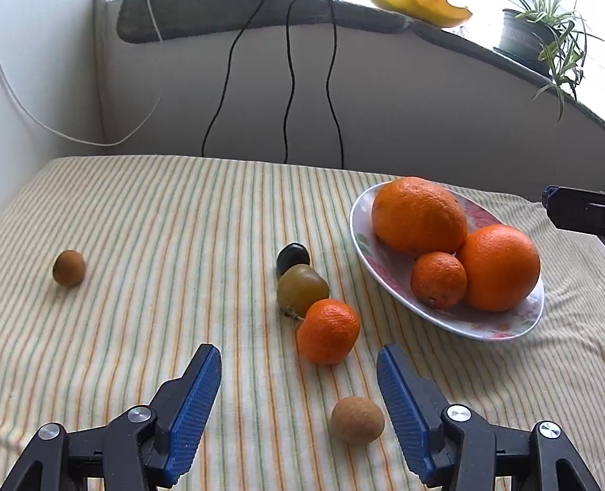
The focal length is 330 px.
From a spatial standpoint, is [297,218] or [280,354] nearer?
[280,354]

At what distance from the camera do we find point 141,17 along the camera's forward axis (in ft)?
1.122

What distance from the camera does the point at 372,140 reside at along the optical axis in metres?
0.514

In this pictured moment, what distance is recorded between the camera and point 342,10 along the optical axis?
37.3 cm

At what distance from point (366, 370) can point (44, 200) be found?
33.4cm

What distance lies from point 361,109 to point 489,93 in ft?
0.777

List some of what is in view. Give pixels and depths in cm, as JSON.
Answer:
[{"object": "mandarin", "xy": [326, 330], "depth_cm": 16.8}, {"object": "floral plate", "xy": [514, 333], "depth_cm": 18.2}, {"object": "greenish fruit", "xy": [302, 290], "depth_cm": 19.6}]

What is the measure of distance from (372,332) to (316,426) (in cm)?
7.6

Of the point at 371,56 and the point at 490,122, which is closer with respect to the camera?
the point at 371,56

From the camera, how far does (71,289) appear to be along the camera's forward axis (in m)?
0.192

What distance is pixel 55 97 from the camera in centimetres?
30.3

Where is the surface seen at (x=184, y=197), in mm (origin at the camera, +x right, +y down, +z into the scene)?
(-108, -45, 284)

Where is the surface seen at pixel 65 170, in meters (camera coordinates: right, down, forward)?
(-0.269, -0.091, 0.295)

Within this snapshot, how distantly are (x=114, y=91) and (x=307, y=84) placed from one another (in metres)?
0.303

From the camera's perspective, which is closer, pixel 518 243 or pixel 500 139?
pixel 518 243

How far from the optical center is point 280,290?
20.3cm

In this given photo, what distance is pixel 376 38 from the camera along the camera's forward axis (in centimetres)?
39.9

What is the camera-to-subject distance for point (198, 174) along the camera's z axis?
313mm
